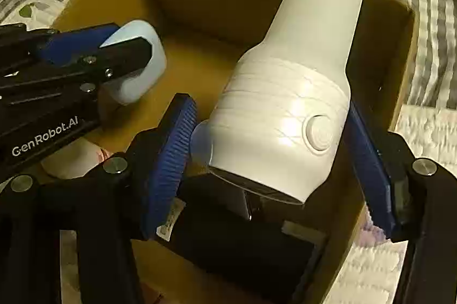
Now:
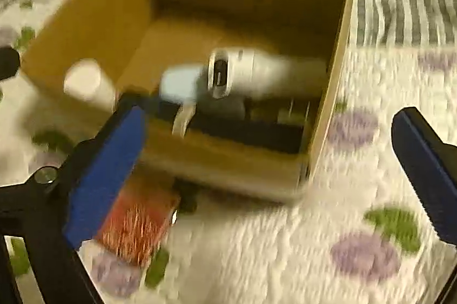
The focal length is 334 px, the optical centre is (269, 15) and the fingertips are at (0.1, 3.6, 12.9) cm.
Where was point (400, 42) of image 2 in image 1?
[453, 103]
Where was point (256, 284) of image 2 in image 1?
out of view
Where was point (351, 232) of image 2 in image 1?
out of view
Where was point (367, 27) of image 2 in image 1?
[417, 73]
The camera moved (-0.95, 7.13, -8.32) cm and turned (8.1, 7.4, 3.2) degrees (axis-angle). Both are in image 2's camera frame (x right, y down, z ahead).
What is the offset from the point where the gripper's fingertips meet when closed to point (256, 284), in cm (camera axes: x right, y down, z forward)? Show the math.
In image 1: out of view, so can't triangulate
Depth ~ 16.7 cm
Right of the camera ~ -0.9 cm
Down from the camera ~ 17.9 cm
Offset = (right, down, depth) - fingertips = (-0.9, 17.9, 16.7) - (0.1, 3.6, 12.9) = (-1.0, 14.3, 3.8) cm
Would the fingertips close on that exact spot? no
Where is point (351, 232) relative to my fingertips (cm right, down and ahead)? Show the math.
In image 1: out of view, so can't triangulate
Depth ~ 19.2 cm
Right of the camera ~ 5.7 cm
Down from the camera ~ 15.2 cm
Offset = (right, down, depth) - fingertips = (5.7, 15.2, 19.2) - (0.1, 3.6, 12.9) = (5.6, 11.6, 6.3) cm
Would the fingertips close on that exact spot? no
